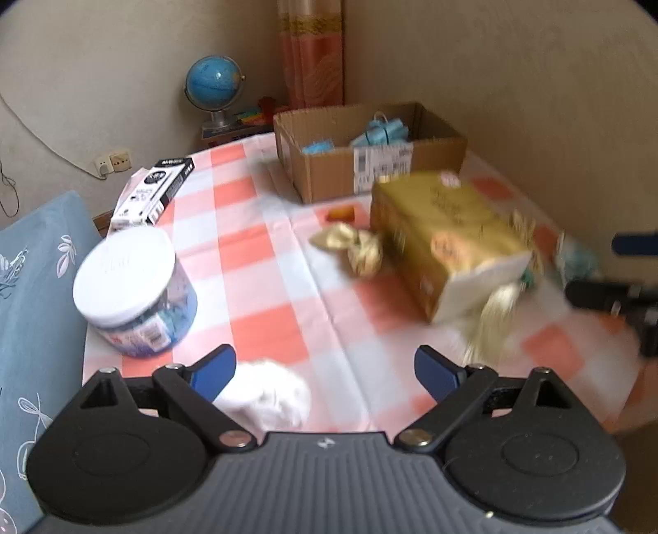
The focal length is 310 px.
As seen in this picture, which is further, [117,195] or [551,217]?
[117,195]

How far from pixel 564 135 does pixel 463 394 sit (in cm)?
39.0

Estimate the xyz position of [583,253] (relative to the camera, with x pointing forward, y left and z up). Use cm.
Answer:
(24.1, -27.6, 2.5)

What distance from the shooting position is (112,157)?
3.316 feet

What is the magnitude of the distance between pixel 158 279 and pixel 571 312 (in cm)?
37.2

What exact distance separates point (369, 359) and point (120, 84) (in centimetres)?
130.4

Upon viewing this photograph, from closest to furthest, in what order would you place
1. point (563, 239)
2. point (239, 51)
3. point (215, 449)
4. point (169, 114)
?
point (215, 449), point (563, 239), point (239, 51), point (169, 114)

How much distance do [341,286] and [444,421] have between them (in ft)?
0.682

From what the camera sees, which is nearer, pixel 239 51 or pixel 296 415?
pixel 296 415

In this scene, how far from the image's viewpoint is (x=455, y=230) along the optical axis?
0.226 meters

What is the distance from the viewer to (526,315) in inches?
9.39

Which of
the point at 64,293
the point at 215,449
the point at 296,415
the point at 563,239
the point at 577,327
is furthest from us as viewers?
the point at 64,293

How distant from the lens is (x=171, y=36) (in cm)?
76.8

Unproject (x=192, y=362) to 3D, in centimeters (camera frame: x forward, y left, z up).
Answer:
(22.6, 10.9, -7.0)

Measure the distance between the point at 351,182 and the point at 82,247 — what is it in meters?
0.750

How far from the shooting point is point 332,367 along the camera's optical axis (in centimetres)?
22.1

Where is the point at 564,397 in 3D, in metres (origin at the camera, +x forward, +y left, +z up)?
(0.066, -0.072, -0.036)

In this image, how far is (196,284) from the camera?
28.0 centimetres

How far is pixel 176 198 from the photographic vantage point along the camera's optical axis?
380 mm

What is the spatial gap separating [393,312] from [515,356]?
0.113m

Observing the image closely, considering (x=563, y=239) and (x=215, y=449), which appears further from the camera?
(x=563, y=239)

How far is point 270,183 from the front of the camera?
385 mm

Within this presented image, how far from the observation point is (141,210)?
335 mm
